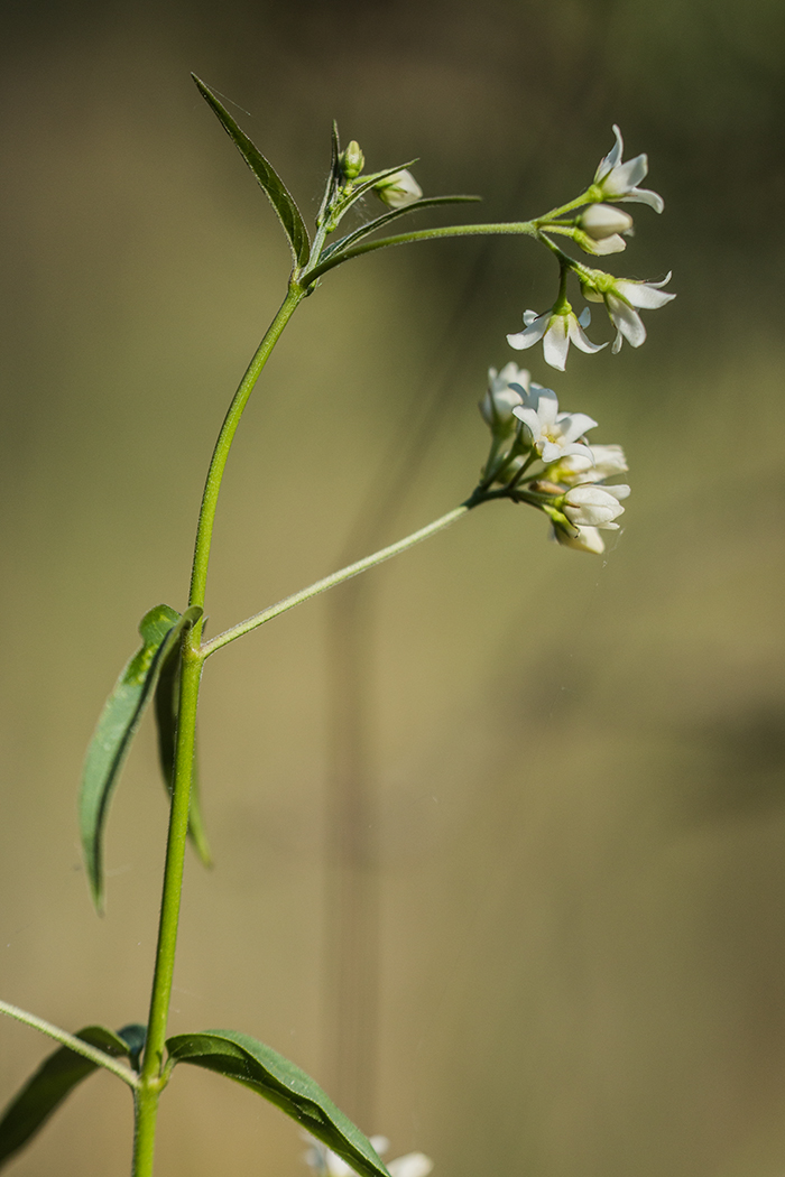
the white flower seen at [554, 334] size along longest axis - 1 centimetre.
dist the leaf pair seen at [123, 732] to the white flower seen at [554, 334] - 6 centimetres.
